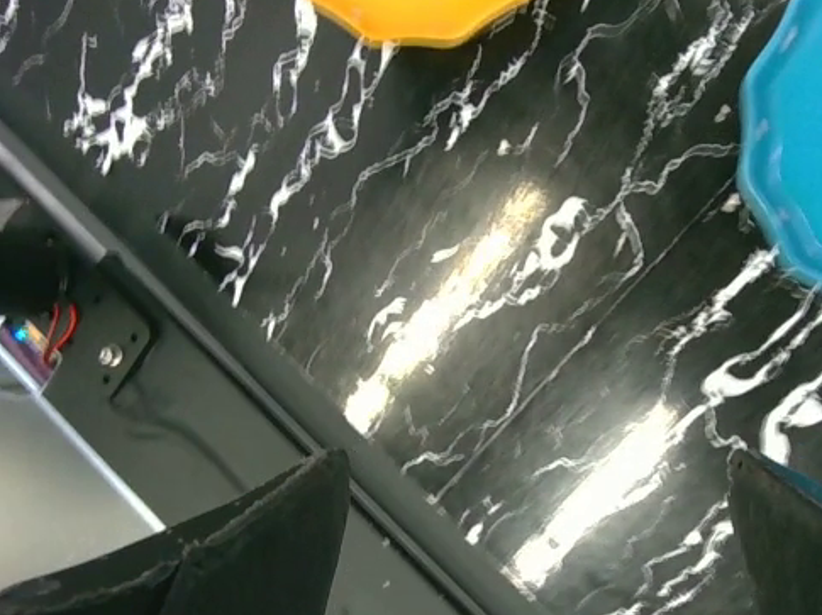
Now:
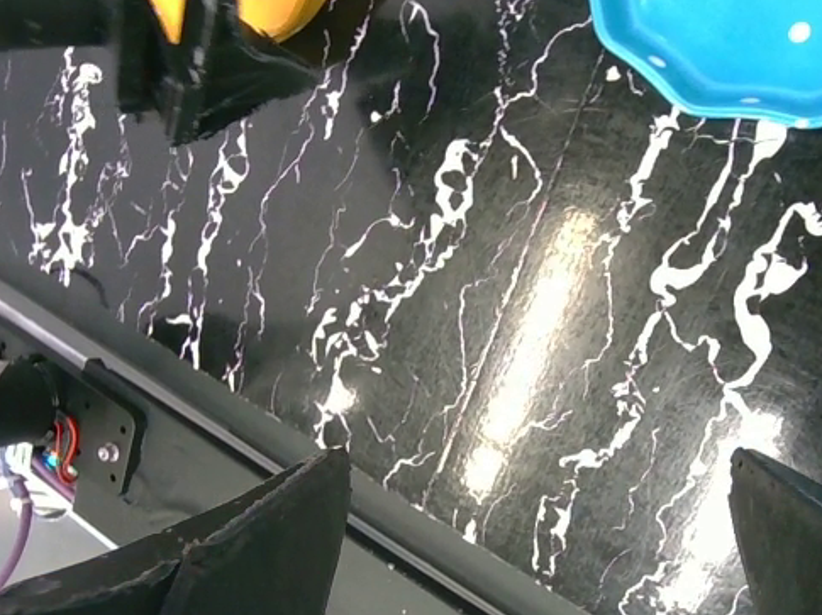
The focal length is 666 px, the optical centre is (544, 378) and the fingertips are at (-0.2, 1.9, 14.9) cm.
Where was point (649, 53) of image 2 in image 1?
[780, 204]
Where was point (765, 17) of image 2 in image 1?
out of view
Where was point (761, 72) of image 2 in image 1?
out of view
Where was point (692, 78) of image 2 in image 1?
[805, 236]
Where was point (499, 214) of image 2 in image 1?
[593, 276]
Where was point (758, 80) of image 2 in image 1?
out of view
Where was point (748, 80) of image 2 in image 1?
out of view
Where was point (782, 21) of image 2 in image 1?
out of view
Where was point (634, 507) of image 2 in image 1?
[629, 553]
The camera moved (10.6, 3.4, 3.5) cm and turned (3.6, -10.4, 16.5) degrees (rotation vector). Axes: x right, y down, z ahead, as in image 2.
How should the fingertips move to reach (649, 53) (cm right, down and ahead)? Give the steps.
Same point in image 1: (780, 204)
Lens distortion: small
Corrected for the turn = (780, 204) rotated by (-3.6, 10.4, -16.5) degrees = (860, 155)
Shift in x = 860 − 649 = 211 px
Pixels from centre = 860 − 544 = 316 px
Depth = (focal length × move right − pixels from centre × move ahead) / shift = (666 × 10.6 − 316 × 3.5) / 211 = (7059.6 − 1106) / 211 = 5953.6 / 211 = 28.2 cm
Right of the camera = (x − centre x) × depth / focal length = (649 − 544) × 28.2 / 666 = 4.4 cm
Down from the camera = (y − centre y) × depth / focal length = (53 − 378) × 28.2 / 666 = -13.8 cm
From the fingertips = (right, down, depth) − fingertips = (4.4, -13.8, 28.2) − (-0.2, 1.9, 14.9) = (4.6, -15.7, 13.3) cm
Between the fingers? no
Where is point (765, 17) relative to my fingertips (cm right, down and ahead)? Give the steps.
Same point in image 1: out of view, so can't triangulate
Depth ≈ 27.7 cm
Right of the camera ≈ 9.3 cm
Down from the camera ≈ -15.2 cm
From the fingertips = (right, down, depth) − fingertips = (9.3, -15.2, 27.7) − (-0.2, 1.9, 14.9) = (9.5, -17.1, 12.8) cm
Between the fingers? no
